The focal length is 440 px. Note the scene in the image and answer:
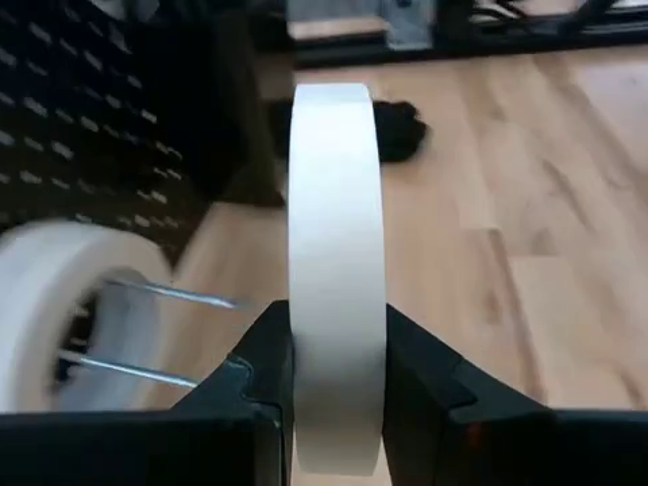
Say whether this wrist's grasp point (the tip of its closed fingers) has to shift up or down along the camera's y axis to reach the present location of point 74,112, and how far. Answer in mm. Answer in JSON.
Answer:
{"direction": "up", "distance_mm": 93}

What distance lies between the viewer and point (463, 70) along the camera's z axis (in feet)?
1.871

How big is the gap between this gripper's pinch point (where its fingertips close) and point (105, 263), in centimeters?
13.6

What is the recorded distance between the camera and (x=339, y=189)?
0.088 m

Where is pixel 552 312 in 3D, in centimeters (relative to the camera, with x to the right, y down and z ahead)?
(16.0, 4.9, 31.3)

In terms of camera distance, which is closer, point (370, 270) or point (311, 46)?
point (370, 270)

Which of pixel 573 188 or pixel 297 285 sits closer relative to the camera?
pixel 297 285

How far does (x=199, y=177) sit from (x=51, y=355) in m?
0.176

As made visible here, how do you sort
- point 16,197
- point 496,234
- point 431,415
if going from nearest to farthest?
point 431,415 → point 16,197 → point 496,234

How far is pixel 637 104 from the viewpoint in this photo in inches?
18.67

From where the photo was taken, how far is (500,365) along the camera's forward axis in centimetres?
28.9

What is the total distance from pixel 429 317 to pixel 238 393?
27.4 centimetres

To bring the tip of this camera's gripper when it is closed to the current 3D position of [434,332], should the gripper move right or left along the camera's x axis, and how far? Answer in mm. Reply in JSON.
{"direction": "right", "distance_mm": 73}

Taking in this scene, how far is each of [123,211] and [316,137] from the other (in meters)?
0.230

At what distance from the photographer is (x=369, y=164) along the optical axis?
91 millimetres

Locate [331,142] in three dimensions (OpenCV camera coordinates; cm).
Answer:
(0.1, -2.1, 9.3)

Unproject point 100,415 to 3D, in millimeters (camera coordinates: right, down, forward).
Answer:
(-18, 14, 35)

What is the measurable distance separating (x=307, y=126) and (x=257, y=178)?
21.5 centimetres

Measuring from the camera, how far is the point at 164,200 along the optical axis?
0.327 m

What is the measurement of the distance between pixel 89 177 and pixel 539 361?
0.302m

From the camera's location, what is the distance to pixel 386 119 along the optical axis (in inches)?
17.67

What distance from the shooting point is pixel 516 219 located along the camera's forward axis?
378 mm

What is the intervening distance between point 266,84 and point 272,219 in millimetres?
154

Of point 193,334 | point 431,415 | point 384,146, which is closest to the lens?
point 431,415

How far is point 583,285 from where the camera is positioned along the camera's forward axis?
0.326 m

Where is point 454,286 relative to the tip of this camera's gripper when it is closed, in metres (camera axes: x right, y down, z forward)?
(0.094, 0.013, 0.226)
